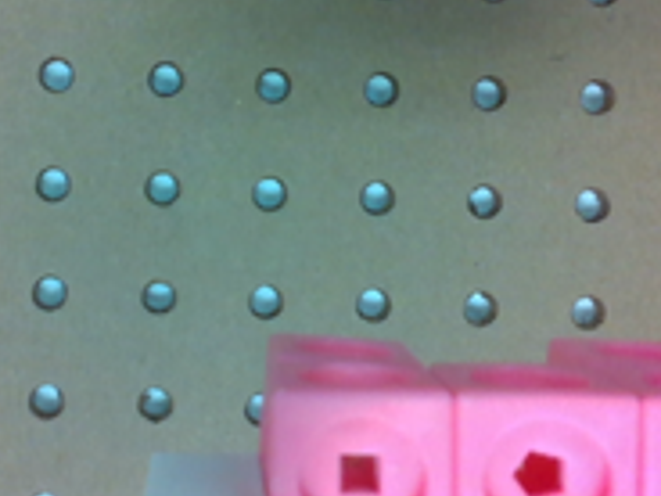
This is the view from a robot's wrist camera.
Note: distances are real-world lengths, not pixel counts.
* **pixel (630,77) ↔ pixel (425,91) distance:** 4.9 cm
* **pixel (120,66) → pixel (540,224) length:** 10.5 cm
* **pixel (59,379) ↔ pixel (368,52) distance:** 10.5 cm
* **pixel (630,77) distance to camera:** 26.6 cm
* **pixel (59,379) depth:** 25.3 cm
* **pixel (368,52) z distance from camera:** 25.8 cm
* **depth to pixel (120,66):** 25.0 cm
